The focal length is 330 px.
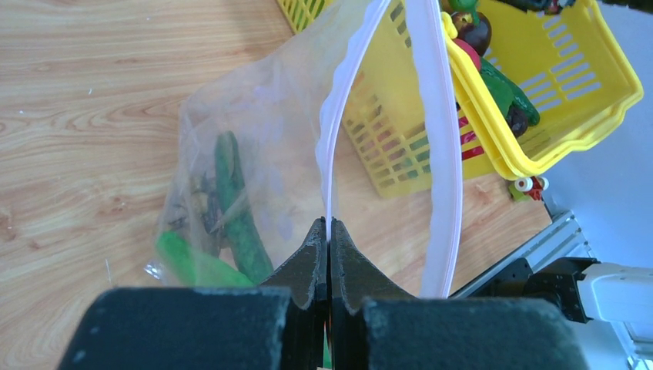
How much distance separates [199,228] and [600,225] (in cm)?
75.9

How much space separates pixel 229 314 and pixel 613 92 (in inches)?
22.62

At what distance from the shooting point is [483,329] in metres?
0.032

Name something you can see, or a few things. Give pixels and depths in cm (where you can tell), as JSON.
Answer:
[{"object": "bag", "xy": [255, 131]}, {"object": "basket", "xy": [493, 146], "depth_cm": 28.5}, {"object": "table", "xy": [92, 116], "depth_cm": 36.3}, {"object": "zipper", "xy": [327, 149]}]

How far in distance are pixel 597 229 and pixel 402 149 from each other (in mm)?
546

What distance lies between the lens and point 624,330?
2.130ft

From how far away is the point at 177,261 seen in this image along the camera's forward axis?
0.351 meters

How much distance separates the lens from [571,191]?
0.693 meters

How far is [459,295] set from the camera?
51.3 centimetres

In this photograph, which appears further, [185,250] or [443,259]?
[185,250]

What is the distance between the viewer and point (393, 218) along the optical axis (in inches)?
19.54

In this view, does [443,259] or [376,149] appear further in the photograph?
[376,149]

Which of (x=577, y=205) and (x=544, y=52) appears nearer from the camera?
(x=544, y=52)

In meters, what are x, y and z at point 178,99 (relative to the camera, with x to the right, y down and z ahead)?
(-0.191, -0.109, 0.409)

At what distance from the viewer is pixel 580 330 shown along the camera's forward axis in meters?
0.606

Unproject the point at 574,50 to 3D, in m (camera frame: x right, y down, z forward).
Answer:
(0.335, -0.190, 0.454)

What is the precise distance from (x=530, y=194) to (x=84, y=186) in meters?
0.670

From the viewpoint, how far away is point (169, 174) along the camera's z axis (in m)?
0.381
